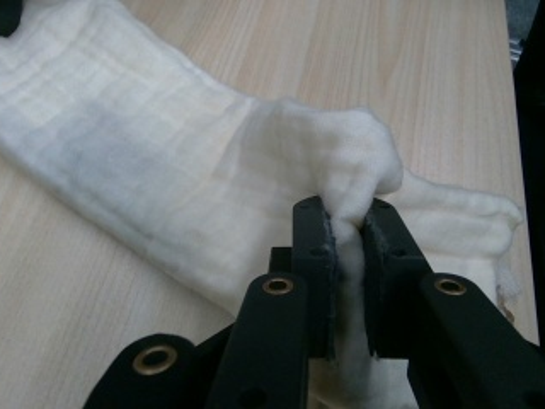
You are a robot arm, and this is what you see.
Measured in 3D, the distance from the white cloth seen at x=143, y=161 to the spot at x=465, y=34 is 17.7 centimeters.
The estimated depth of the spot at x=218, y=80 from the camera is 16.2 centimeters.
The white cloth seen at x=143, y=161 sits 13.1 centimeters from the camera.
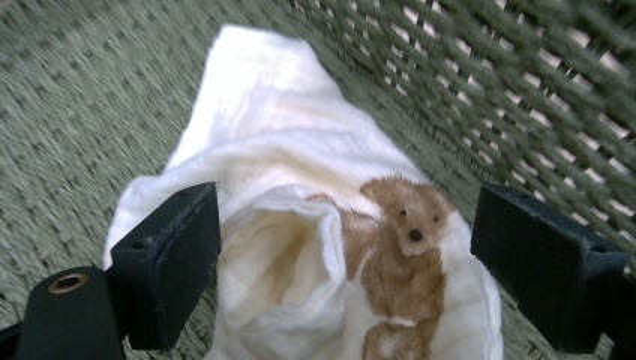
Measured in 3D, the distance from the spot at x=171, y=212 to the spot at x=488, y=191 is 8.3 centimeters.
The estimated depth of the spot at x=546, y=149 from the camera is 11.8 centimeters.
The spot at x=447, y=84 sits 13.4 centimeters from the camera.
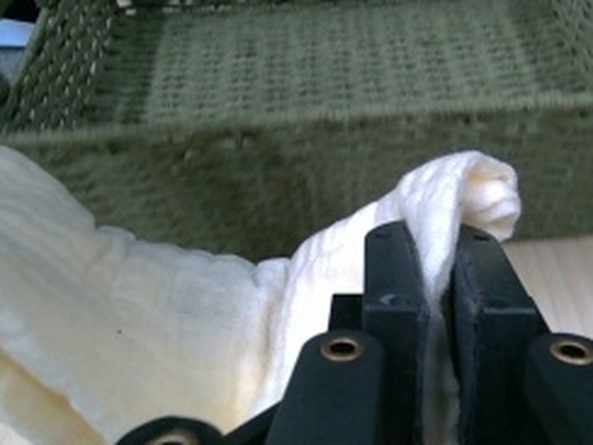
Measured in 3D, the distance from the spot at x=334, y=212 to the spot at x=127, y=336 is 17.0 centimeters.
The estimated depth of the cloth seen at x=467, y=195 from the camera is 9.7 centimeters.
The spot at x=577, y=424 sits 5.1 centimeters from the camera.
